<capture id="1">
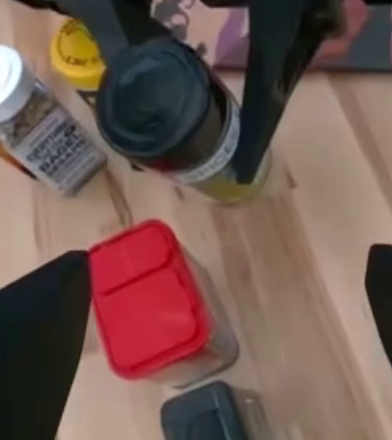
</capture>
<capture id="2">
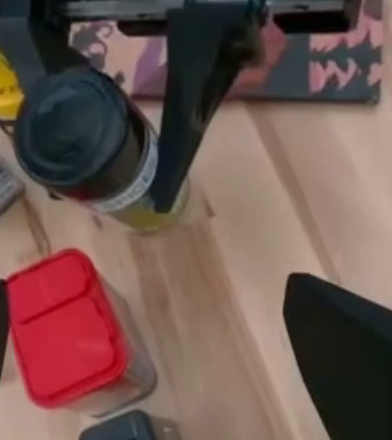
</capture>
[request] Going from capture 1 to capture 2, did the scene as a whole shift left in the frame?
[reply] yes
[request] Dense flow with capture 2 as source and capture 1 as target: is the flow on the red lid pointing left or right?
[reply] right
